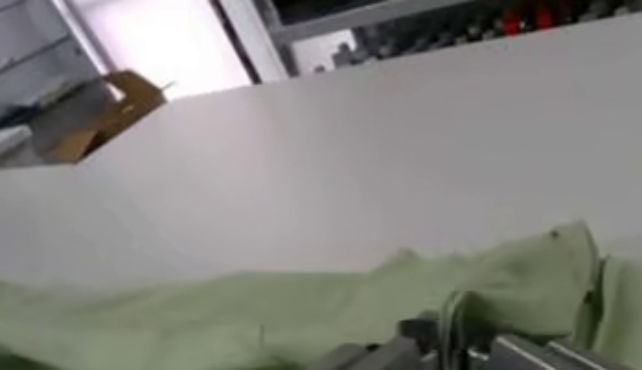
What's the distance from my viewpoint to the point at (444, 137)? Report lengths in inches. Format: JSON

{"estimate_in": 19.2}

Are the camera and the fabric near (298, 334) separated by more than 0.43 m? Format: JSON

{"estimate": false}

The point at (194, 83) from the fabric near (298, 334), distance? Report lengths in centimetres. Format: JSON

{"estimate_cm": 279.9}

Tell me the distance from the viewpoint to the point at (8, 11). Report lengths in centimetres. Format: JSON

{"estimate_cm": 328.7}

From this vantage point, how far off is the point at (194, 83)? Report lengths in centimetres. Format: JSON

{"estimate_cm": 301.8}

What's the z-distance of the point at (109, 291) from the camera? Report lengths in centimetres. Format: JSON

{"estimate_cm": 52.0}

